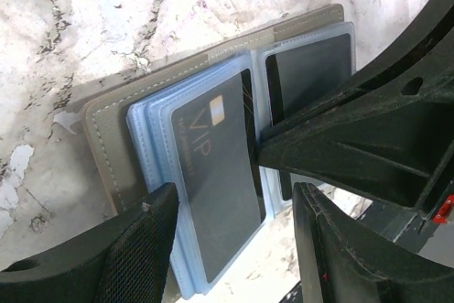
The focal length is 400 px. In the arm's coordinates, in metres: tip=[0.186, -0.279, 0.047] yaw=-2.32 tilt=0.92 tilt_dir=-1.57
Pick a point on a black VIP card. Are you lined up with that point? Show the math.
Black VIP card: at (214, 130)
Going straight down, the gripper lands at: (199, 175)
Gap right in the image ≈ 0.011 m
Gap up in the image ≈ 0.018 m
Image right, in the arm's axes = (cos(yaw), sin(yaw)) = (cos(-2.32), sin(-2.32)) = (-0.681, -0.732)
Image up, in the arm's axes = (-sin(yaw), cos(yaw)) = (0.732, -0.681)
Move = gap right × image right + gap up × image up = 0.011 × (-0.681, -0.732) + 0.018 × (0.732, -0.681) = (0.006, -0.020) m
Goal = tip + move = (0.186, -0.279) + (0.006, -0.020) = (0.192, -0.299) m
Distance to move = √(0.006² + (-0.020)²) = 0.021 m
Lined up (within 0.02 m)? 0.021 ≥ 0.02, so no
